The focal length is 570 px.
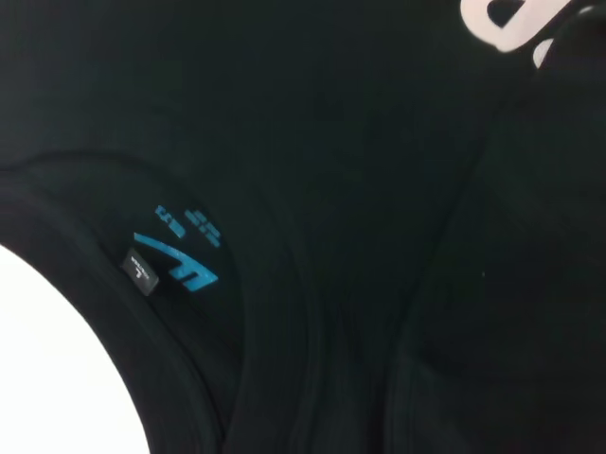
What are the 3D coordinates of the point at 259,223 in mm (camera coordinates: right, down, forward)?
(-19, -2, 226)

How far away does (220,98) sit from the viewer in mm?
235

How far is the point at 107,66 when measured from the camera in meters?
0.243

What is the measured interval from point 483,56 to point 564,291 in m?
0.094

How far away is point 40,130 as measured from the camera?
0.242m

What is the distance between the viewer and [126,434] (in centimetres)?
22.1

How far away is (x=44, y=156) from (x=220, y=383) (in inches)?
4.70

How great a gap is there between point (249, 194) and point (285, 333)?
5.6cm

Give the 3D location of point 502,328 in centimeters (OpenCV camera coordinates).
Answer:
(7.0, 3.6, 21.0)

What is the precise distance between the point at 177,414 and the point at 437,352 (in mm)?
100

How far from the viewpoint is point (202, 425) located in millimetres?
216

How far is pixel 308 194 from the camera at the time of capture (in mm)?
225

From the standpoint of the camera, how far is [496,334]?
0.210 metres

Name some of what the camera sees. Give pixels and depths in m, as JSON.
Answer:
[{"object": "label", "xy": [181, 256], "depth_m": 0.229}]

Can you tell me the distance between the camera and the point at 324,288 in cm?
21.9
